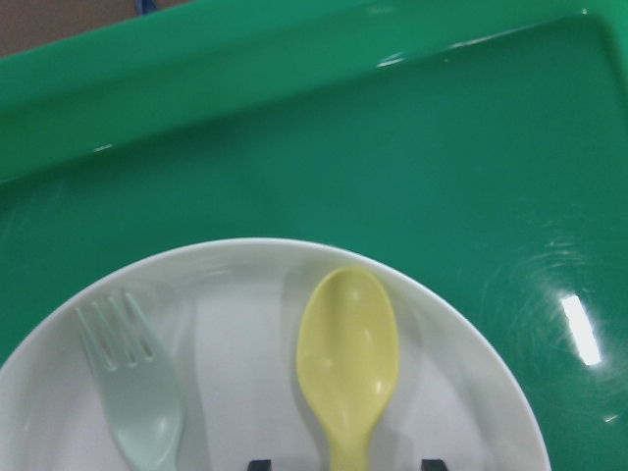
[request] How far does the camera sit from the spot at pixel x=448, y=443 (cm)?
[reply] 15.4 cm
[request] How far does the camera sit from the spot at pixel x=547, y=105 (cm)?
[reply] 16.2 cm
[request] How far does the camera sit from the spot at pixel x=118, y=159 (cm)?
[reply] 15.6 cm
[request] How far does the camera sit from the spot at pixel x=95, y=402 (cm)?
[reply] 15.2 cm
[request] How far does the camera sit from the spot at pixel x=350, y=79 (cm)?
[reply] 15.8 cm
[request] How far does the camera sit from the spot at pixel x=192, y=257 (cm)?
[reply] 14.1 cm
